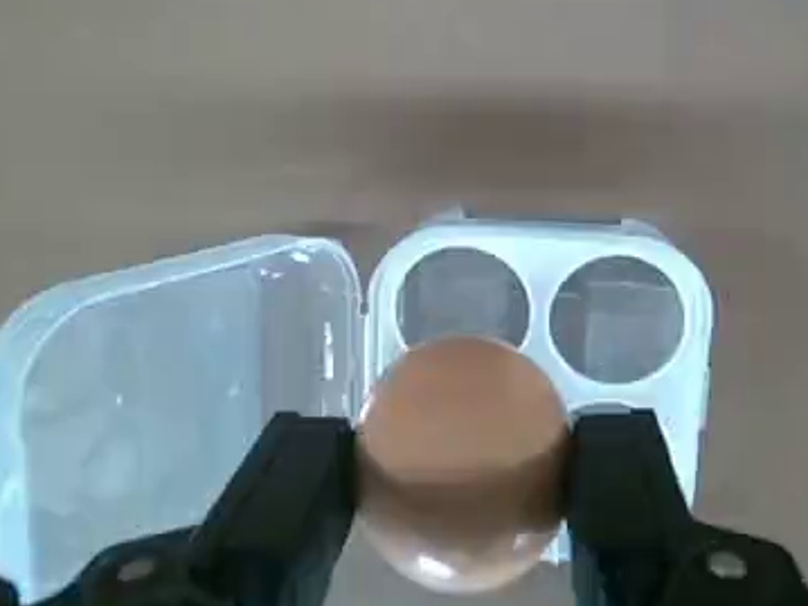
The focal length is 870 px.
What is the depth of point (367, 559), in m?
0.31
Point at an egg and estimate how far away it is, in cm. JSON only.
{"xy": [464, 422], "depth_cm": 12.9}
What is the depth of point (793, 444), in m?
0.30
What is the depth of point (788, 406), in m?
0.30
